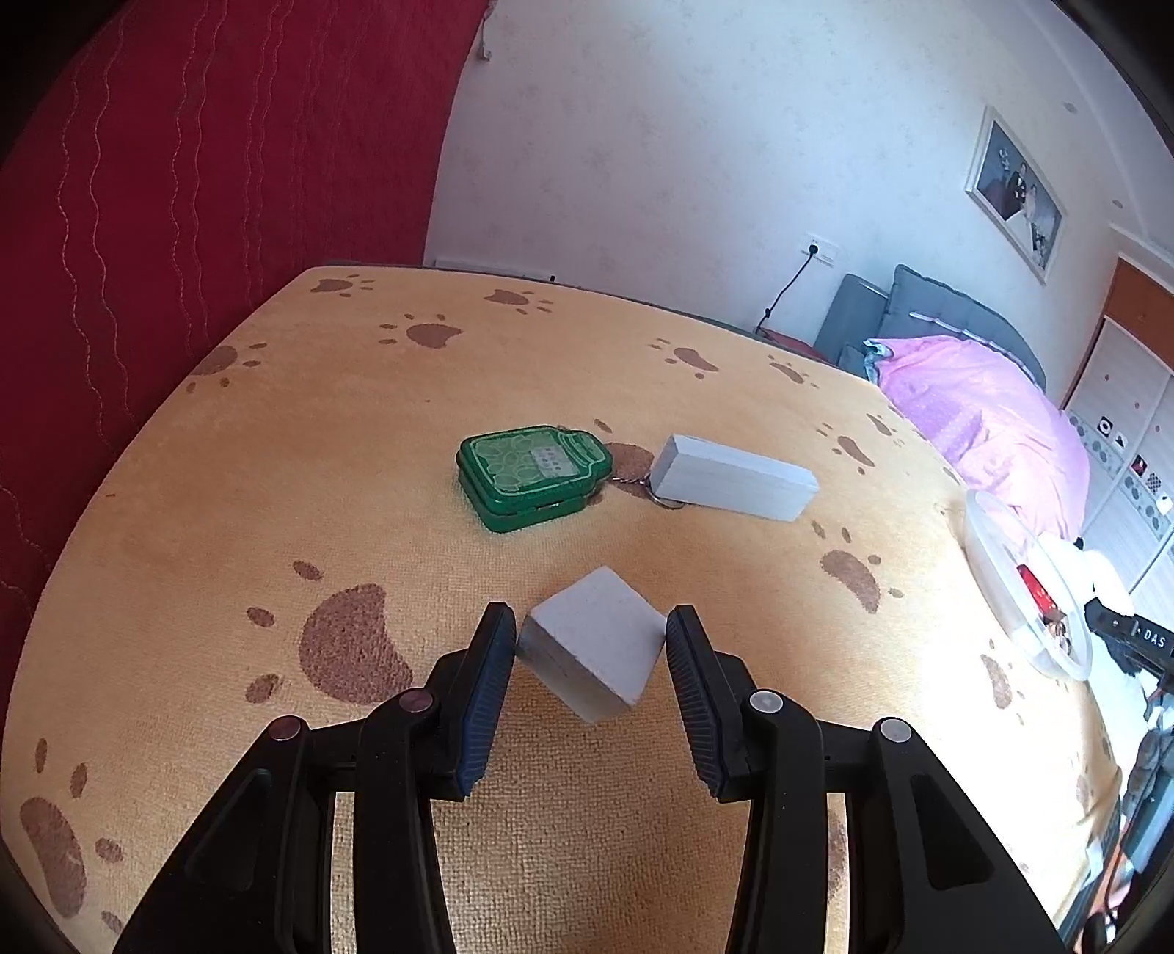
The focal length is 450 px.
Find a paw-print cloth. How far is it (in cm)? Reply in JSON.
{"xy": [294, 456], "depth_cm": 17.4}
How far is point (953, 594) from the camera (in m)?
0.239
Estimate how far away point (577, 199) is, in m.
1.228
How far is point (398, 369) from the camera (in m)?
0.247
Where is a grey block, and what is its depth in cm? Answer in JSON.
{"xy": [593, 657], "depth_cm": 10.5}
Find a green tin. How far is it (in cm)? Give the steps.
Pixel: (533, 474)
Edge pixels: (462, 489), (613, 462)
Size in pixels = √((613 − 462)² + (489 − 462)²) = 153 px
Actual size ≈ 6.7 cm
Depth = focal length × actual size ÷ size in pixels = 450 × 6.7 ÷ 153 = 19.7 cm
